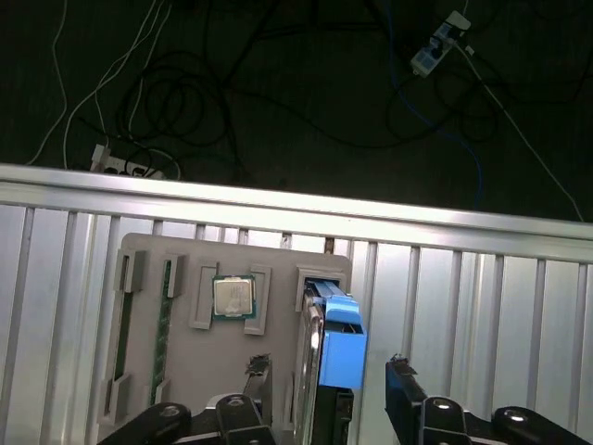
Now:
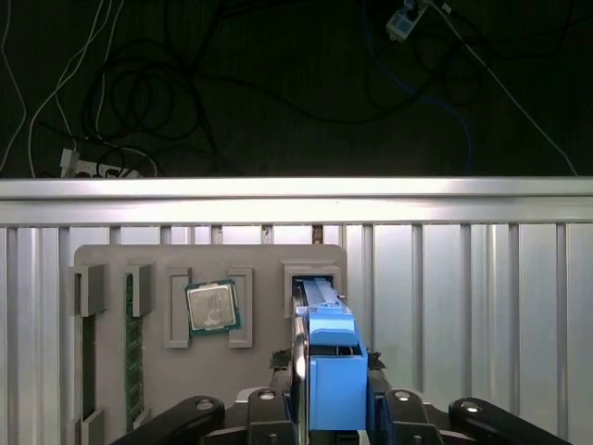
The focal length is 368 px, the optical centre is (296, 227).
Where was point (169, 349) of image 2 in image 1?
[192, 328]
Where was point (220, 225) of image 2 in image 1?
[246, 229]
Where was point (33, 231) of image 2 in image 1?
[90, 216]
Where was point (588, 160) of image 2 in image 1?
out of view
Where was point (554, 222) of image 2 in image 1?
[536, 258]
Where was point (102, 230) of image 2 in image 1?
[147, 222]
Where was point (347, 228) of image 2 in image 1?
[355, 243]
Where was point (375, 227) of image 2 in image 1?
[379, 245]
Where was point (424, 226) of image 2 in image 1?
[422, 249]
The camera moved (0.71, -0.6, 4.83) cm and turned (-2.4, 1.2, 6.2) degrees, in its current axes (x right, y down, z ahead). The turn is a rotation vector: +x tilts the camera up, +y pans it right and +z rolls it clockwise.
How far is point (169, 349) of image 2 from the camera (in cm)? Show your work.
In image 1: (192, 328)
Lens distortion: small
Without the rotation = (192, 328) rotated by (2.4, -1.2, -6.2) degrees = (196, 323)
Parallax in x = 196 − 169 = 27 px
Pixels from centre = 196 − 296 = -100 px
Depth = (focal length × move right − pixels from centre × move ahead) / parallax = (368 × 0.71 − (-100) × 4.83) / 27 = (261.28 − (-483)) / 27 = 744.28 / 27 = 27.6 cm
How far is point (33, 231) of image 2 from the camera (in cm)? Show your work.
In image 1: (90, 216)
Lens distortion: small
Without the rotation = (90, 216) rotated by (2.4, -1.2, -6.2) degrees = (79, 223)
Parallax in x = 79 − 33 = 46 px
Pixels from centre = 79 − 296 = -217 px
Depth = (focal length × move right − pixels from centre × move ahead) / parallax = (368 × 0.71 − (-217) × 4.83) / 46 = (261.28 − (-1048.11)) / 46 = 1309.39 / 46 = 28.5 cm
